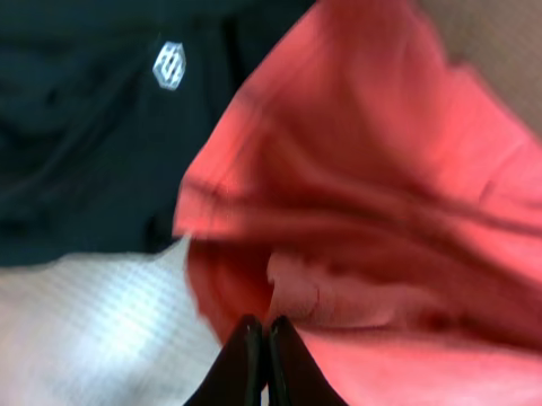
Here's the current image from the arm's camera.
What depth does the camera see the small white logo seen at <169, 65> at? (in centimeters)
19.1 cm
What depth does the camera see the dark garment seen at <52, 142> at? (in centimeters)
20.5 cm
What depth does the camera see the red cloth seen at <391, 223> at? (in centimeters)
22.2 cm
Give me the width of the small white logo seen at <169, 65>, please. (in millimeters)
16 mm
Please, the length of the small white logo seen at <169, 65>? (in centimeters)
2.4 cm
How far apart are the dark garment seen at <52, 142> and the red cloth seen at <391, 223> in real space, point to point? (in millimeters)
202 mm
